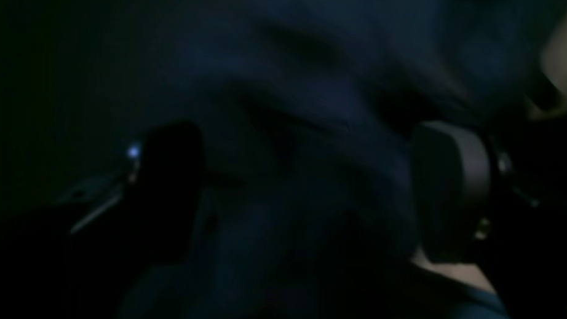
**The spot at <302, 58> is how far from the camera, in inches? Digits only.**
8.4

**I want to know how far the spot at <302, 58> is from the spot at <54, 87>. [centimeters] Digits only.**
14.4

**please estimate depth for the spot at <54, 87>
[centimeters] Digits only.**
20.0

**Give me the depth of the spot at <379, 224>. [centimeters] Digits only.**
20.9

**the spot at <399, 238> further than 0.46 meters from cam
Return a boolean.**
false

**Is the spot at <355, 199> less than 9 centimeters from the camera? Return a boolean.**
false

